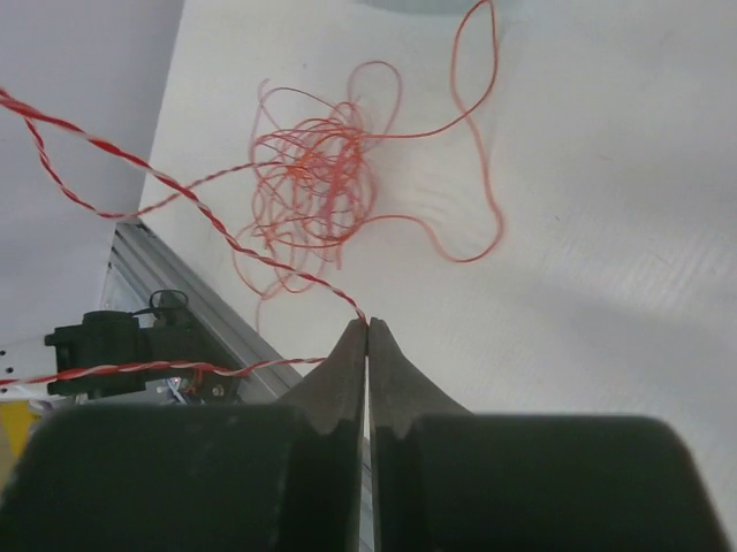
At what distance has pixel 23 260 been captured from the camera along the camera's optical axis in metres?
0.661

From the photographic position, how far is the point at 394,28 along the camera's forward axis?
366mm

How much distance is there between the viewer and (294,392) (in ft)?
0.285

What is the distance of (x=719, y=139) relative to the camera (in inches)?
8.99

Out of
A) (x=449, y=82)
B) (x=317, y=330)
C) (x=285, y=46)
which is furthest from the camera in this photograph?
(x=285, y=46)

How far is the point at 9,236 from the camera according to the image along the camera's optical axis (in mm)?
635

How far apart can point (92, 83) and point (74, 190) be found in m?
0.157

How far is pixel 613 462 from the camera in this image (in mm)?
31

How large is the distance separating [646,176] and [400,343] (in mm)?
201

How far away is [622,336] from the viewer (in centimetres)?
25.5

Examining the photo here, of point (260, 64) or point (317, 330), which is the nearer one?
point (317, 330)

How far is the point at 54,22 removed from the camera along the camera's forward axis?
56.5 cm

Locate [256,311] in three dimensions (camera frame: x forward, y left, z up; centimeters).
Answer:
(48.3, 12.2, -3.1)

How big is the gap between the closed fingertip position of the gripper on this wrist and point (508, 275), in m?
0.178

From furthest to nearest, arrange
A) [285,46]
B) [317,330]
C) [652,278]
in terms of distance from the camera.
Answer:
1. [285,46]
2. [317,330]
3. [652,278]

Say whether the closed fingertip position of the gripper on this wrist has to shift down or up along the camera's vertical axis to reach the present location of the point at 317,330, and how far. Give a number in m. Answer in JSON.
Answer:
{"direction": "down", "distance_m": 0.028}

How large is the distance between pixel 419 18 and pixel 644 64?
0.571ft

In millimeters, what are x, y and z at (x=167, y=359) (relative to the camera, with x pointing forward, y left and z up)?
(505, 229, -88)

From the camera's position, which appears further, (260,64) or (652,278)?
(260,64)

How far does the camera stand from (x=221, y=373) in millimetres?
505

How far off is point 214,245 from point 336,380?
485 mm

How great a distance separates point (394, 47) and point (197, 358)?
0.397 meters

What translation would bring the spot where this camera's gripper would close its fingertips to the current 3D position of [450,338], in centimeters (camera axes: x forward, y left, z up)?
(17.8, -6.0, -2.4)

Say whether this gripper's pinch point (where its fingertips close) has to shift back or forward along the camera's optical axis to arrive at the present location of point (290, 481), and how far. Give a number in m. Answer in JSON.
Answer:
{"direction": "back", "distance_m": 0.117}

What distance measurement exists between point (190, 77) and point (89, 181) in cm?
23.9

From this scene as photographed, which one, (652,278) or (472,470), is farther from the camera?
(652,278)

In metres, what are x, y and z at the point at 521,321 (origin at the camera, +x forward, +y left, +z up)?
(0.294, -0.099, -0.026)
